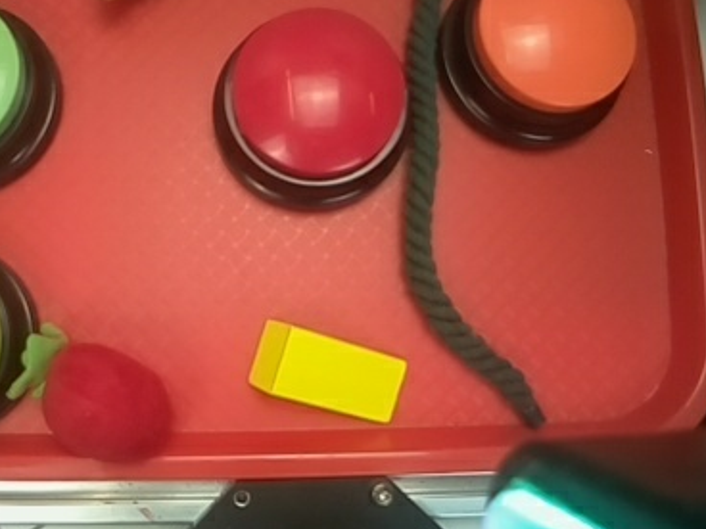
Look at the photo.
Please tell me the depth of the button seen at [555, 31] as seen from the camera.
11.2in
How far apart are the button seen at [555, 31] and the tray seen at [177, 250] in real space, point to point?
7.4in
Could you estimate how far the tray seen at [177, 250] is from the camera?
11.0in
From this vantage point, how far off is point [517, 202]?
12.2in
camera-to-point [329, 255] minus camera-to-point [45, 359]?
1.7in
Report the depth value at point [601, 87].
11.3in
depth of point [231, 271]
11.1in
